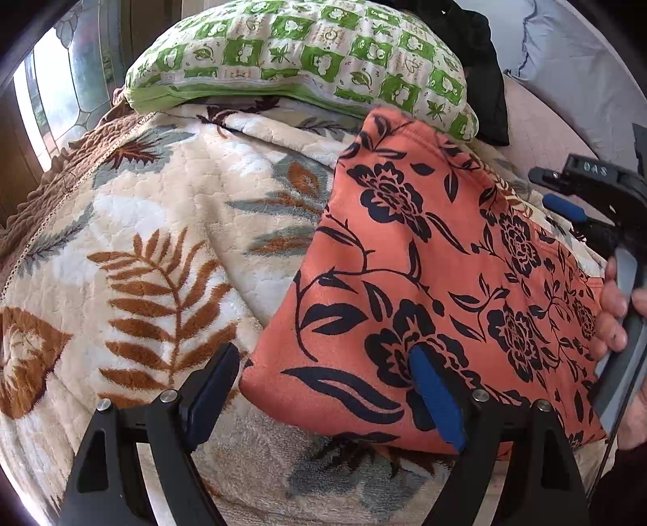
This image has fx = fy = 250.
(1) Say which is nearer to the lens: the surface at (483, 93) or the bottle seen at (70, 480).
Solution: Can't see any bottle
(2) Locate an orange garment and estimate the distance from the camera (centimetres).
Solution: (425, 283), 15 centimeters
(3) Can you tell if the fleece blanket seen at (162, 227) is more than 25 centimeters away from the camera?
Solution: No
